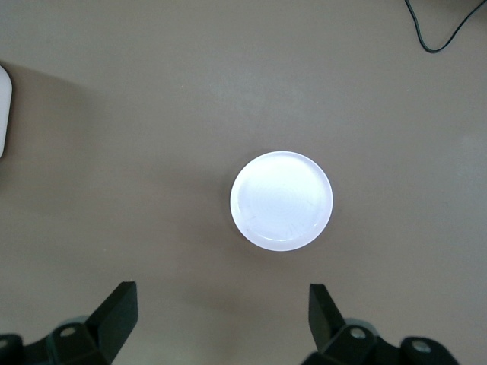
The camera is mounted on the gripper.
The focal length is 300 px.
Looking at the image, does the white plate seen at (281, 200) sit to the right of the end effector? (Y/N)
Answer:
Y
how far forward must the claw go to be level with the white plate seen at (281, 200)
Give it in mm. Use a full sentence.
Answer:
The remaining forward travel before the fingers are even with the white plate seen at (281, 200) is 385 mm.
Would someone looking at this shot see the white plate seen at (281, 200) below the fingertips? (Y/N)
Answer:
N.
